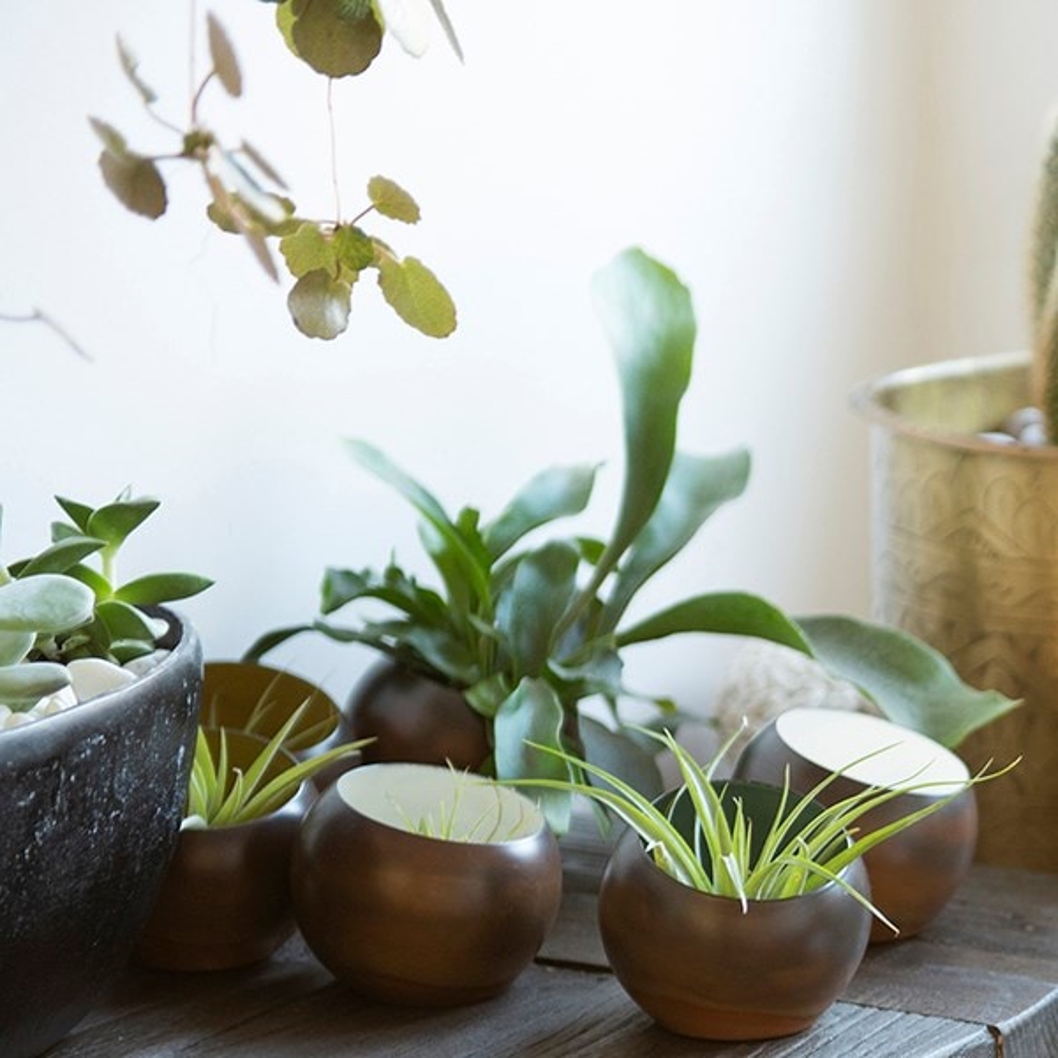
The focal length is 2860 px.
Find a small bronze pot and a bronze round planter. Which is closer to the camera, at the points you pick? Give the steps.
Small bronze pot: at (424, 884), depth ≈ 95.4 cm
Bronze round planter: at (976, 573), depth ≈ 124.6 cm
Comparison: 95.4 < 124.6
Closer: small bronze pot
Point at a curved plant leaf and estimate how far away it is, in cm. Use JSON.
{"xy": [644, 376], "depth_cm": 111.5}
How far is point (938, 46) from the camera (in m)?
1.58
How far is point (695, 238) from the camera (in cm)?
142.1
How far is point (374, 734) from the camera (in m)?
1.11
